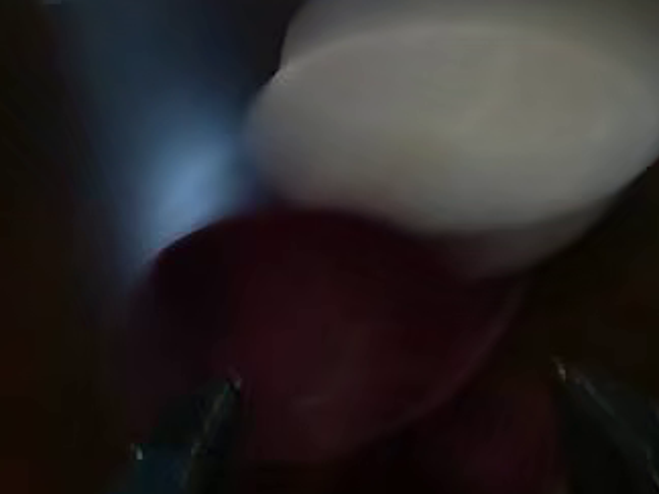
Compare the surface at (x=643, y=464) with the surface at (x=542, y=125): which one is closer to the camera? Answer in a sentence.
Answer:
The surface at (x=643, y=464) is in front.
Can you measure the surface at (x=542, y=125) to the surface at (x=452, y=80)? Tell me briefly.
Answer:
roughly 4.6 centimeters
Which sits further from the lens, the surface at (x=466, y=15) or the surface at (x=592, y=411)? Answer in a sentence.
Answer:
The surface at (x=466, y=15) is deeper.
